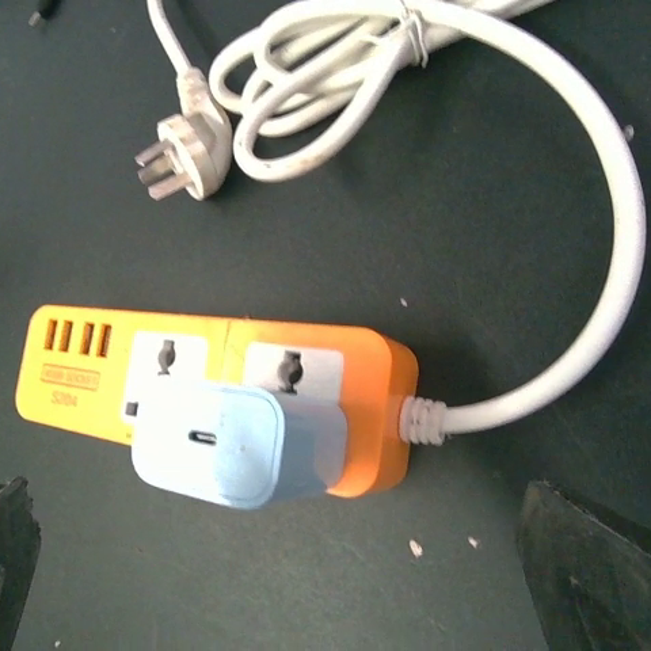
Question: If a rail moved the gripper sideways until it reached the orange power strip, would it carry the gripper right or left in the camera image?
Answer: Left.

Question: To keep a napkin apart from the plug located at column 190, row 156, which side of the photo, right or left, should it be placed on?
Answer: Right.

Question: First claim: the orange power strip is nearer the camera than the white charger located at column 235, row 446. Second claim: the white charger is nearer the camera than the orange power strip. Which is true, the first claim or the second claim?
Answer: The second claim.

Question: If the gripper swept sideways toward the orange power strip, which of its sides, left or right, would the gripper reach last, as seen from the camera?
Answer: Left.

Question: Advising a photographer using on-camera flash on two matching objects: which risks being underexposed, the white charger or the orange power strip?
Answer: The orange power strip.

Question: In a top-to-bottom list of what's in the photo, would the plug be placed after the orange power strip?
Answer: No.

